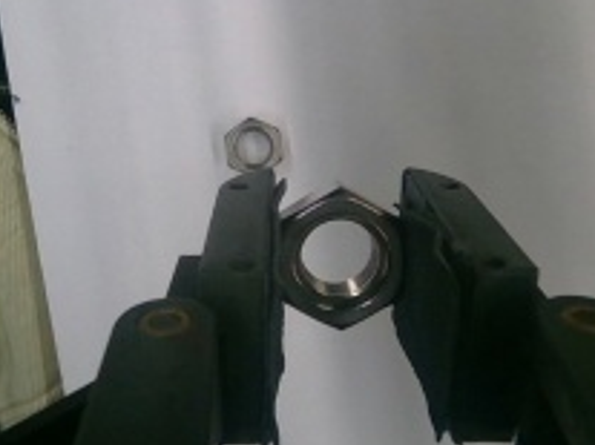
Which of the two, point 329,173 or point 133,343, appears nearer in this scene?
point 133,343

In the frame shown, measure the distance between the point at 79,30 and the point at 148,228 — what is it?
8.1cm

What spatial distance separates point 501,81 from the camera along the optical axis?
0.807 feet

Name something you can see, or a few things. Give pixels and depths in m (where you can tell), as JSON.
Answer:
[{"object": "smaller nut", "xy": [257, 142], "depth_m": 0.240}, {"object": "steel hex nut", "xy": [303, 274]}]

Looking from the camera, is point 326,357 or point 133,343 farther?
point 326,357

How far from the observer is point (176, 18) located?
0.236m

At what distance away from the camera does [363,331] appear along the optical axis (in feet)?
0.836

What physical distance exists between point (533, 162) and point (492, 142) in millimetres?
18

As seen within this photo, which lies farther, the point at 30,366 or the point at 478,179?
the point at 30,366

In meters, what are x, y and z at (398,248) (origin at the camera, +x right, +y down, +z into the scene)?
(0.017, 0.004, 0.107)

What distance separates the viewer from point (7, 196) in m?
0.263

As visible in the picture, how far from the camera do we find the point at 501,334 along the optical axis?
0.078m

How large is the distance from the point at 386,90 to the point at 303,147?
0.040 metres

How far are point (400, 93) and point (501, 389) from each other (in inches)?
7.06

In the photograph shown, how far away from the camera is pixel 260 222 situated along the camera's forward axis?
92 mm

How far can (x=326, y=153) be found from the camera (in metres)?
0.245

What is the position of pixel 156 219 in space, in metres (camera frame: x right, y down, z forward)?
(-0.055, -0.001, 0.244)

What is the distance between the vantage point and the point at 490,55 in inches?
9.63
